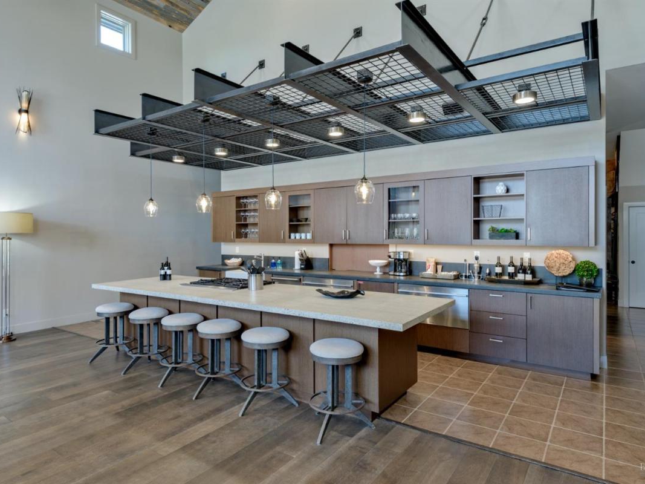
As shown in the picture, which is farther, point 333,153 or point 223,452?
point 333,153

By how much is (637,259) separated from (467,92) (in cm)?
679

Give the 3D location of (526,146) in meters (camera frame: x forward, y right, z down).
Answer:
(4.58, 2.35, -1.10)

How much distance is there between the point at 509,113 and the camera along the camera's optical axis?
384cm

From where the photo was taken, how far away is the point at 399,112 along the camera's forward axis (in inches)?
149

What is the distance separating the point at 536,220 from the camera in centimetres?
429

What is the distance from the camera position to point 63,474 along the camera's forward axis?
2.27 m

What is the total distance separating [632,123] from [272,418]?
25.9ft

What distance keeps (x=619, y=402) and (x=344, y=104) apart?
11.2 ft

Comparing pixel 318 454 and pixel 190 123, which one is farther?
pixel 190 123

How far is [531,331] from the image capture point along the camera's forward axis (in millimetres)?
3993

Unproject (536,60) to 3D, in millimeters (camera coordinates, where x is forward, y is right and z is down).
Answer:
(4317, 2322, -1972)

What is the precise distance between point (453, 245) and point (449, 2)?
2.93 m

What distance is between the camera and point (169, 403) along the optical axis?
3229 millimetres

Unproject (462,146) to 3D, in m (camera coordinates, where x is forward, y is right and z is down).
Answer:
(5.01, 1.76, -1.20)

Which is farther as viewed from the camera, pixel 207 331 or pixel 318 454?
pixel 207 331

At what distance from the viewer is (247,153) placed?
579cm

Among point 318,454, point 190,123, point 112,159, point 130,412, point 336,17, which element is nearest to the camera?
point 318,454

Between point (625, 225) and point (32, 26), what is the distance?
10.7m

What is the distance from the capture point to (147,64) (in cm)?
709

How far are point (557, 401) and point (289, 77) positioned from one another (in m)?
3.36

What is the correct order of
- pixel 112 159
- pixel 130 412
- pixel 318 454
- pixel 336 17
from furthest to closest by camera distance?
pixel 112 159 → pixel 336 17 → pixel 130 412 → pixel 318 454

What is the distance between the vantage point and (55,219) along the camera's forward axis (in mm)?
5963
